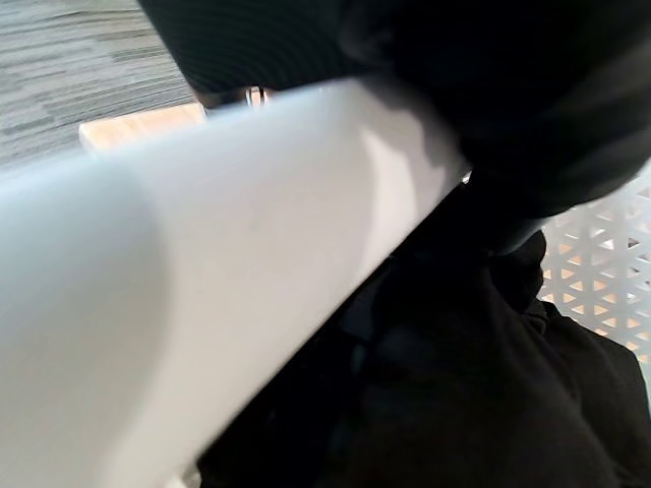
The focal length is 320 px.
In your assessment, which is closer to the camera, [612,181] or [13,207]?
[13,207]

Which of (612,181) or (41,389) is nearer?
(41,389)

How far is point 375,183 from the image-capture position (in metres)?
0.07

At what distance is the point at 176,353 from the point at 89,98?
99.4 centimetres

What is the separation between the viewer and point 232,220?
53 mm

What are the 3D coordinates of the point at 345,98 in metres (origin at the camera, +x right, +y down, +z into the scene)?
(0.002, -0.031, 0.060)

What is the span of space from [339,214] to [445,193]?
3.5 cm

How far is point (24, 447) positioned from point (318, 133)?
6.4 centimetres

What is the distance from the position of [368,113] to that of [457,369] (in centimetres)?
6.3

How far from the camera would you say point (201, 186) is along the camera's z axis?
50mm

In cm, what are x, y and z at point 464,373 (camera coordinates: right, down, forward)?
(3.2, 2.8, 7.9)

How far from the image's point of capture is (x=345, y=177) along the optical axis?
6.3cm

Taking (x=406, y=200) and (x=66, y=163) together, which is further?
(x=406, y=200)

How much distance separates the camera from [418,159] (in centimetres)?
7.2

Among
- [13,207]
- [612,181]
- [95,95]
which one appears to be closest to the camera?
[13,207]

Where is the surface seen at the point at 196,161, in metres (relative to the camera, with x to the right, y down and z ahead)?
(-0.022, -0.016, 0.050)

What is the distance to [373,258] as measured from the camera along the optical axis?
0.07m

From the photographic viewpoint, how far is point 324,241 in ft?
0.20

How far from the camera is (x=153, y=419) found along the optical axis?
0.05m

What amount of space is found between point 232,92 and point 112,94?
962mm

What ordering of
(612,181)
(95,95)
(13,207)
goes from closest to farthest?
1. (13,207)
2. (612,181)
3. (95,95)

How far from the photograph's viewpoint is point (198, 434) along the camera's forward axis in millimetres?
54
